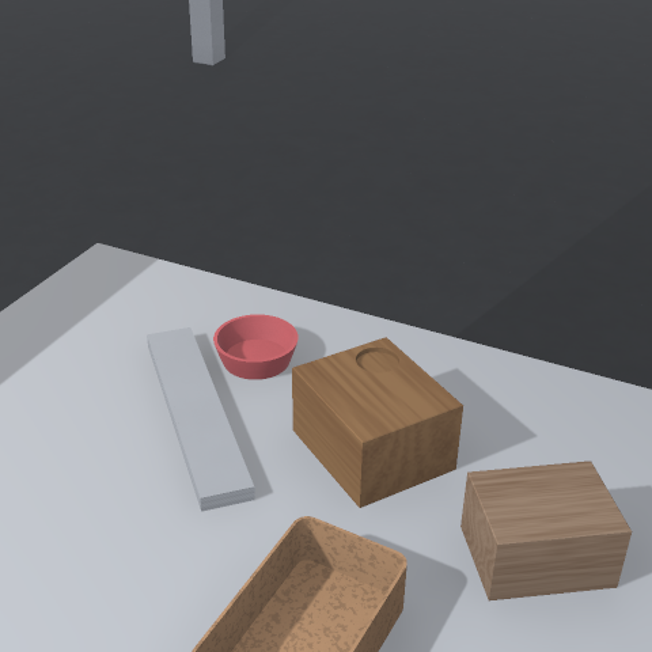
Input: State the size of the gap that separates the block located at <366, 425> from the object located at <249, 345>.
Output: roughly 5 cm
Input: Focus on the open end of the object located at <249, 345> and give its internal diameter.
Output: roughly 5 cm
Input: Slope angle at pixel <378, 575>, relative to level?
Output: roughly 90°
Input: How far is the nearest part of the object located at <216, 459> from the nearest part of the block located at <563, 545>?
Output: roughly 11 cm
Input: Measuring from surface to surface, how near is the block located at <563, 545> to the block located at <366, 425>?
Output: roughly 4 cm
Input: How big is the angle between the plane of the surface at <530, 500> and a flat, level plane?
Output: roughly 0°
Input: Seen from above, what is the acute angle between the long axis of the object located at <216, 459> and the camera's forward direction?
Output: roughly 19°
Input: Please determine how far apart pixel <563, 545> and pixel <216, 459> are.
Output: roughly 19 cm
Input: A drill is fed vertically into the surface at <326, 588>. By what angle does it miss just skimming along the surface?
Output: roughly 90°
